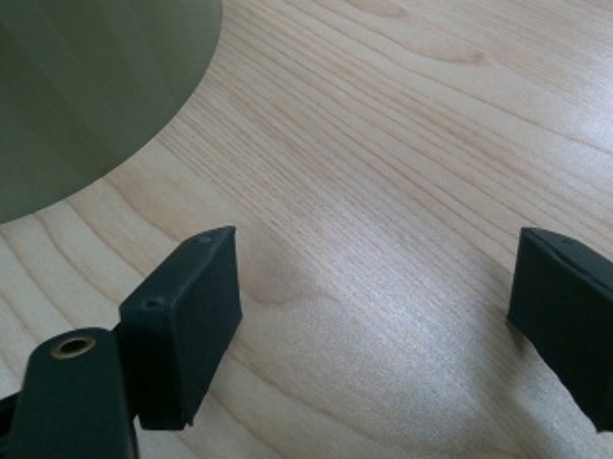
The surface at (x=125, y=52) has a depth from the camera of 10.9 centimetres.
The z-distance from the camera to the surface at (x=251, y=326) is 10.6 centimetres.
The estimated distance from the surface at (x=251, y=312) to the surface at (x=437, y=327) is 4.7 centimetres.
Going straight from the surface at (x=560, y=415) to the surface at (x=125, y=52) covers 13.7 centimetres.
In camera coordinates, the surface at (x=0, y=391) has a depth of 10.5 centimetres.
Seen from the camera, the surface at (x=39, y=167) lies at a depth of 11.4 centimetres.
